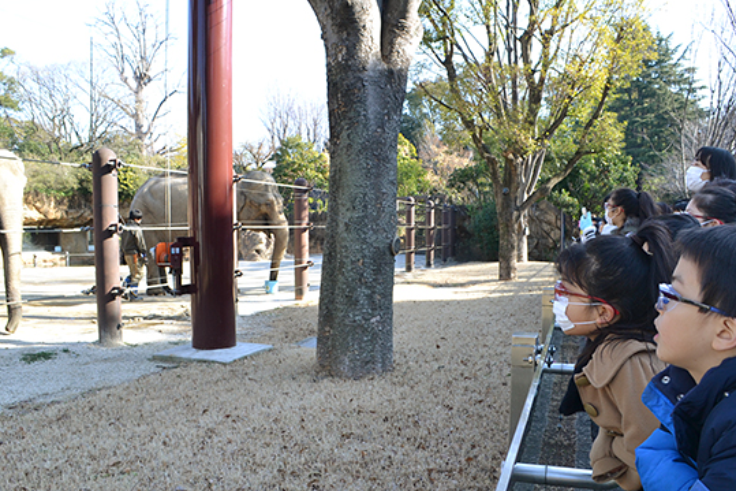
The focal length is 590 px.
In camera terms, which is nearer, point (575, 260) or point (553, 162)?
point (575, 260)

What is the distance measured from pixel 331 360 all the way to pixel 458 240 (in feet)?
58.2

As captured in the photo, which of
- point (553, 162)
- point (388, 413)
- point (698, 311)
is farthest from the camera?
point (553, 162)

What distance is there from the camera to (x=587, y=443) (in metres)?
3.02

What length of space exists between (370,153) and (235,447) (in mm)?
2400

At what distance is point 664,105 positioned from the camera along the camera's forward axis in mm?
29796

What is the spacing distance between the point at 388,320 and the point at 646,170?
79.2 ft

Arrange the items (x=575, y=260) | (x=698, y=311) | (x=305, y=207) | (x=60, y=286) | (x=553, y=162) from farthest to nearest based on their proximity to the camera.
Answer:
1. (x=553, y=162)
2. (x=60, y=286)
3. (x=305, y=207)
4. (x=575, y=260)
5. (x=698, y=311)

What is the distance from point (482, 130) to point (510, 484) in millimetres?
10988

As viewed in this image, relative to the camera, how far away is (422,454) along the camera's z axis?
3.06 m

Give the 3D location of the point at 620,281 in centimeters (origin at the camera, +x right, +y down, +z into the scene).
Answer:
(83, 12, 196)

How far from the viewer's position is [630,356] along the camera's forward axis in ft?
5.73

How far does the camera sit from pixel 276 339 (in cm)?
644

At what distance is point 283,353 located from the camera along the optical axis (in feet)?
18.7

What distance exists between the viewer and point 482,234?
20404 millimetres

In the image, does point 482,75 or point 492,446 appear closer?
point 492,446

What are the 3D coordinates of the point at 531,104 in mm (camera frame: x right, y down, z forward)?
(3180, -2732, 11576)

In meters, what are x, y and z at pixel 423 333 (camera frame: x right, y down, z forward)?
(0.62, 0.97, 6.57)

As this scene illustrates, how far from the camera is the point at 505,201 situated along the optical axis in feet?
41.8

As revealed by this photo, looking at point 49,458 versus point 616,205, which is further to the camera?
point 616,205

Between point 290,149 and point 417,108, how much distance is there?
13.9m

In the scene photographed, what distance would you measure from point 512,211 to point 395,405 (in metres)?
9.44

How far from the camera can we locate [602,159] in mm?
19803
